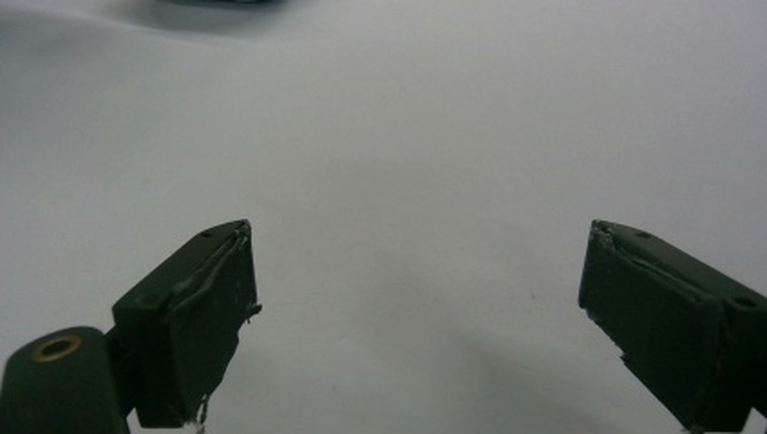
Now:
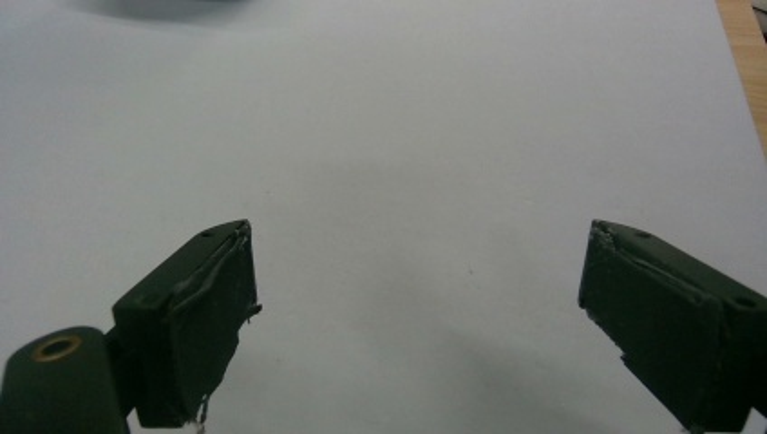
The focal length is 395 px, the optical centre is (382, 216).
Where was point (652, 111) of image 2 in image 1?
[720, 124]
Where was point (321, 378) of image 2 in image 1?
[380, 408]
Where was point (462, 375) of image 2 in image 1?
[529, 409]
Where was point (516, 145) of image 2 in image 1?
[574, 160]
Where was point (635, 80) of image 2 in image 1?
[700, 91]
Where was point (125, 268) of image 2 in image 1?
hidden
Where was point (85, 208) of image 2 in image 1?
[133, 218]
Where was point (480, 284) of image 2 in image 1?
[544, 311]
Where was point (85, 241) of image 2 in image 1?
[134, 252]
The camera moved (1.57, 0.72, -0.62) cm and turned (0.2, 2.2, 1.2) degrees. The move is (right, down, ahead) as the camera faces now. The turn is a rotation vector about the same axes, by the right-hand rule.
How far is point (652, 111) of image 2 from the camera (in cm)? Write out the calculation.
Same point in image 1: (720, 124)
Lens distortion: small
Corrected for the turn = (720, 124) rotated by (-0.2, -2.2, -1.2) degrees = (692, 122)
Shift in x = 692 - 652 = 40 px
Pixels from centre = 692 - 382 = 310 px
Depth = (focal length * move right - pixels from centre * move ahead) / shift = (395 * 1.57 - 310 * (-0.62)) / 40 = (620.15 - (-192.2)) / 40 = 812.35 / 40 = 20.3 cm
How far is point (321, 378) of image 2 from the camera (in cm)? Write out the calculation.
Same point in image 1: (380, 408)
Lens distortion: small
Corrected for the turn = (380, 408) rotated by (-0.2, -2.2, -1.2) degrees = (369, 410)
Shift in x = 369 - 321 = 48 px
Pixels from centre = 369 - 382 = -13 px
Depth = (focal length * move right - pixels from centre * move ahead) / shift = (395 * 1.57 - (-13) * (-0.62)) / 48 = (620.15 - 8.06) / 48 = 612.09 / 48 = 12.8 cm
